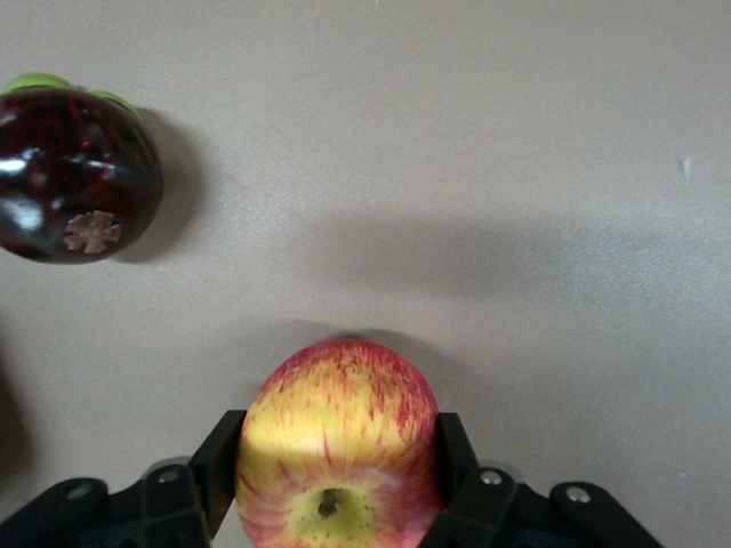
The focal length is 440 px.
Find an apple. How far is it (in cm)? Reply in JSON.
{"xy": [336, 457], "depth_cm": 12.0}
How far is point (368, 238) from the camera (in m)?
0.18
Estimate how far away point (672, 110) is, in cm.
17.6
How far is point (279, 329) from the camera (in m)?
0.19
